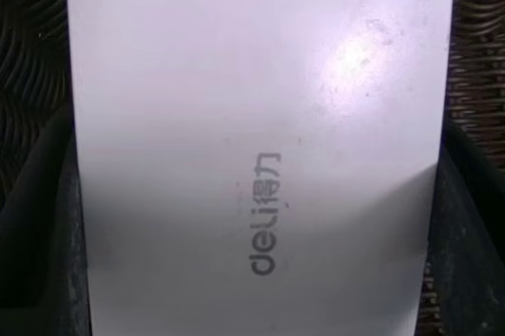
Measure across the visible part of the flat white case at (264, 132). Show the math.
True size ≈ 6.7 cm
Endpoints: (75, 132), (440, 132)
Size in the image = 440 - 75 = 365 px
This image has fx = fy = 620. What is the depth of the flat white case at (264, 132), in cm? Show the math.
Distance = focal length * true size / size in the image = 620 * 6.7 / 365 = 11.4 cm
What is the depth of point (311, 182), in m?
0.114
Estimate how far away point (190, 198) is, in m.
0.114
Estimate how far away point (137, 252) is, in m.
0.116
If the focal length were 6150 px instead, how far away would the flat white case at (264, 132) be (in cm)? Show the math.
Distance = focal length * true size / size in the image = 6150 * 6.7 / 365 = 112.9 cm
